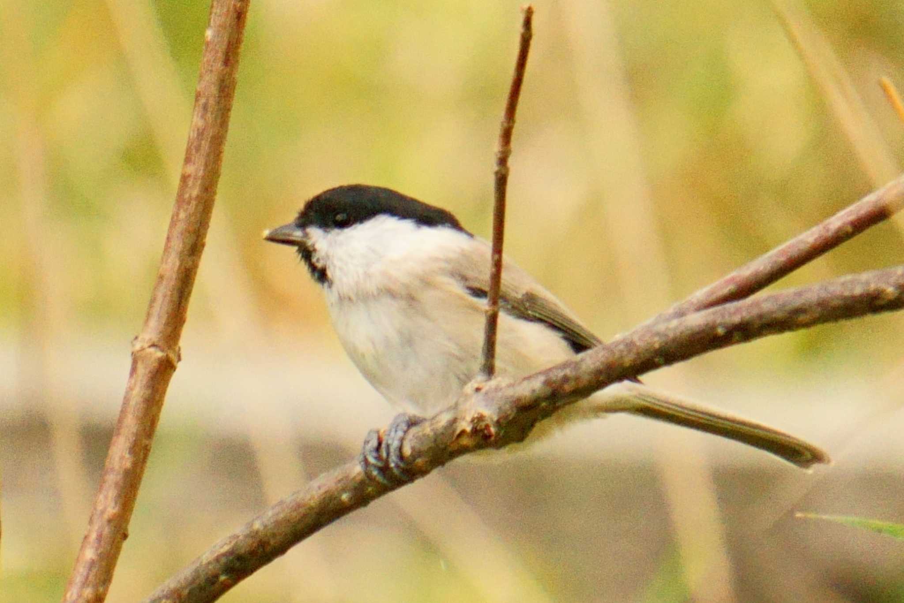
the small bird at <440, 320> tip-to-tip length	13.2 centimeters
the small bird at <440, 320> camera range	34.1 centimeters
